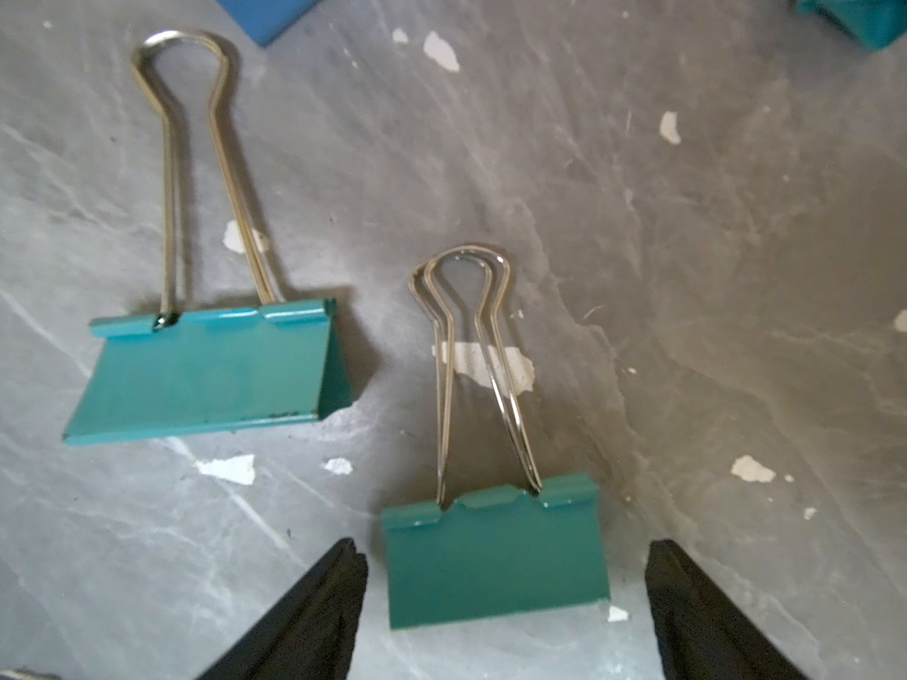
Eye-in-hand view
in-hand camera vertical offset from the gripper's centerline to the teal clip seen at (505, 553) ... up 7 mm
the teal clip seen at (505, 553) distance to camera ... 88 mm
